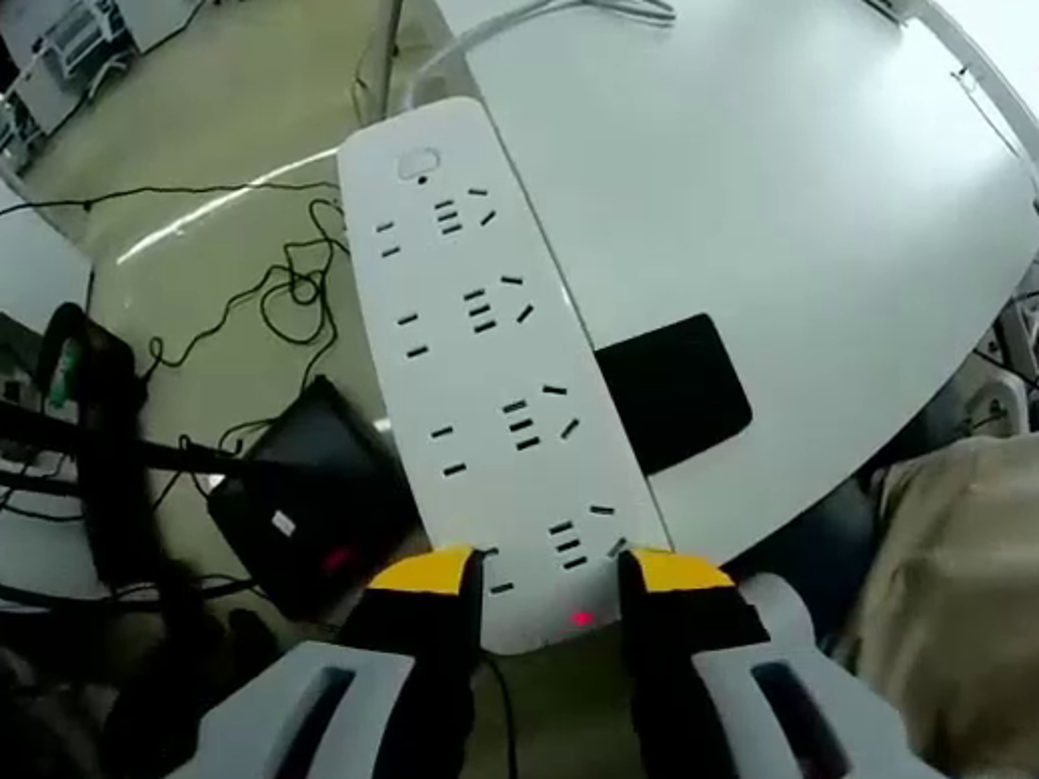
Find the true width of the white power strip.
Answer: 0.071 m
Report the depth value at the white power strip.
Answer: 0.130 m
